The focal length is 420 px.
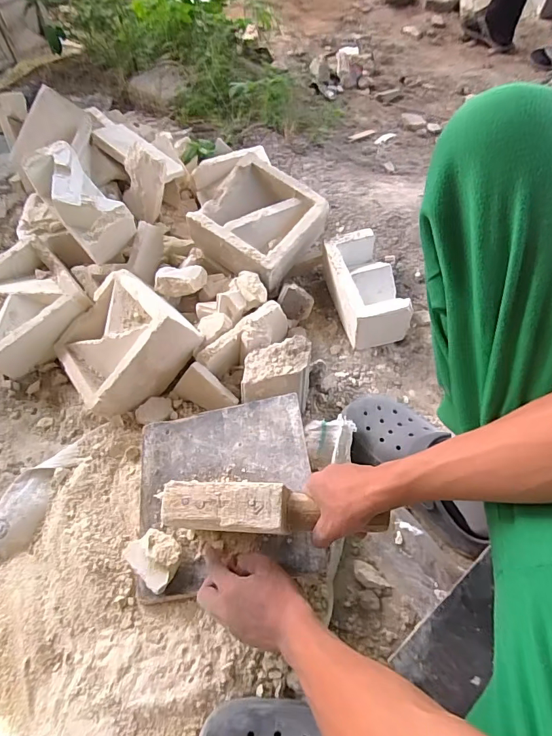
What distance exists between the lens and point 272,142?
1122 mm

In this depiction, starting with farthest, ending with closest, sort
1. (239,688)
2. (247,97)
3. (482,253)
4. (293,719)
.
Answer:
1. (247,97)
2. (239,688)
3. (293,719)
4. (482,253)

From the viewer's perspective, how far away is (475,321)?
1.239 feet

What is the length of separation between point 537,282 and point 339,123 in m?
1.483

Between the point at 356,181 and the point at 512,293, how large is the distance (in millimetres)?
801

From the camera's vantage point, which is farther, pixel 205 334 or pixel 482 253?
pixel 205 334

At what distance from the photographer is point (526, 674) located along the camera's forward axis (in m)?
0.277

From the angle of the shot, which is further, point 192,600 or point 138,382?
point 138,382

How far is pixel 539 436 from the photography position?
0.317 meters

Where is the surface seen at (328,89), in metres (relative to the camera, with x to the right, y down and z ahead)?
(0.213, -1.134, 1.707)

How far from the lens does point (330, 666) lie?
1.035 feet

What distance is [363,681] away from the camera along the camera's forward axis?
0.912ft

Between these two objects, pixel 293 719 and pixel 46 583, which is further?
pixel 46 583

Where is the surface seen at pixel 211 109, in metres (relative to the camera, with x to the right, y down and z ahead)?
(-0.181, -0.732, 1.183)

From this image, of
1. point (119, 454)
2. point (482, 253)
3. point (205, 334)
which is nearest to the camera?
point (482, 253)

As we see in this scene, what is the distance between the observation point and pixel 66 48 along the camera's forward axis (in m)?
1.493

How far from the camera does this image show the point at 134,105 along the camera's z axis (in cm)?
125.7

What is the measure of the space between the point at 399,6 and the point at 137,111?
5.321ft

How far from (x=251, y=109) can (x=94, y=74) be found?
23.10 inches

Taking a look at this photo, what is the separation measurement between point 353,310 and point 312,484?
1.095ft

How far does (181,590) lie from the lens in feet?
1.730

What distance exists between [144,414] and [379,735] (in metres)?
0.549

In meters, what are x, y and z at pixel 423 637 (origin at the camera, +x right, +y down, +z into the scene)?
(0.151, 0.275, 0.437)
